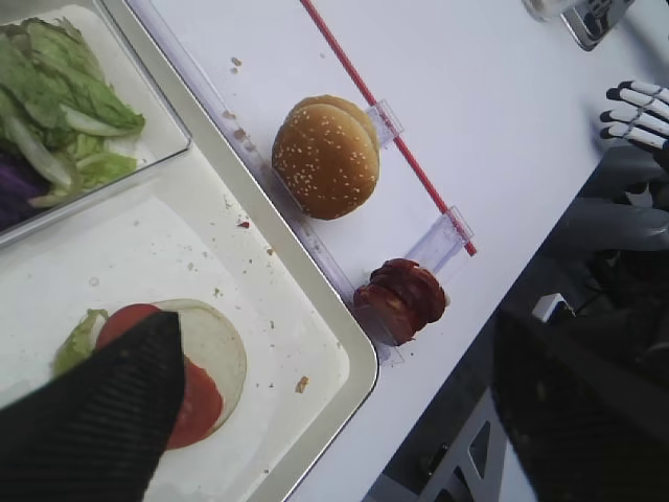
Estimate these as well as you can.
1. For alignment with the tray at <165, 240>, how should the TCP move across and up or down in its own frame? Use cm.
You'd move 11.5 centimeters left and 6.7 centimeters down.
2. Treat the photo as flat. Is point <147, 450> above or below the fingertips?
Point <147, 450> appears below the fingertips in the photo.
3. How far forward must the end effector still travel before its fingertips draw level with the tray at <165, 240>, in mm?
223 millimeters or so.
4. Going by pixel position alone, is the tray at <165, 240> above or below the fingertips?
The tray at <165, 240> appears above the fingertips in the shot.
